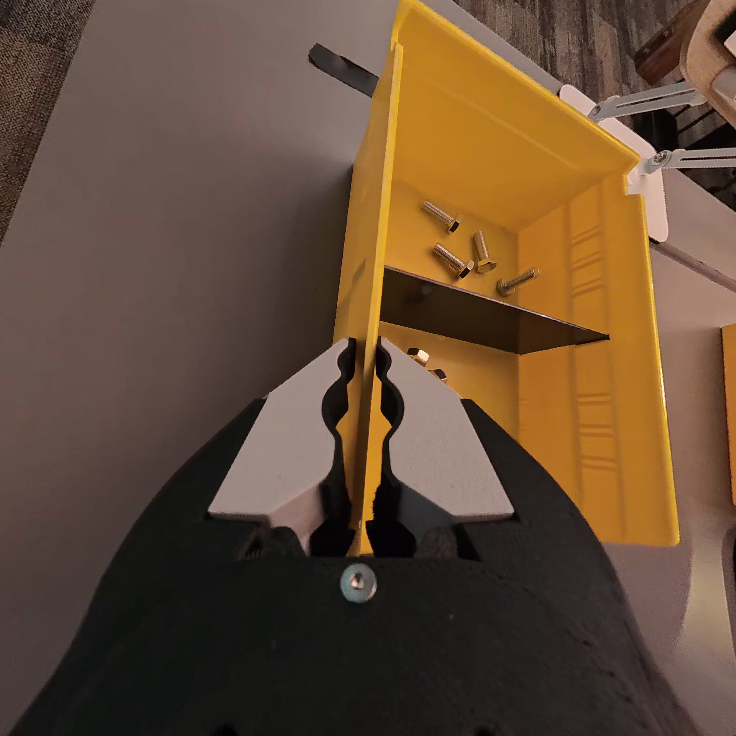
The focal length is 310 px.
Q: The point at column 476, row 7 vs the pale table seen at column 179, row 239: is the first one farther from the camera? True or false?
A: true
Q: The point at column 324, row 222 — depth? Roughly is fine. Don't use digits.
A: nine inches
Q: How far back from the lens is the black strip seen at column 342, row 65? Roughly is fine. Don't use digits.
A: eleven inches
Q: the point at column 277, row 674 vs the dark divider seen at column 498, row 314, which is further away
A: the dark divider seen at column 498, row 314
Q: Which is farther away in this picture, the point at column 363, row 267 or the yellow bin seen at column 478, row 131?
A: the yellow bin seen at column 478, row 131
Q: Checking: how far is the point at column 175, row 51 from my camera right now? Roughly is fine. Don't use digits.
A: eight inches
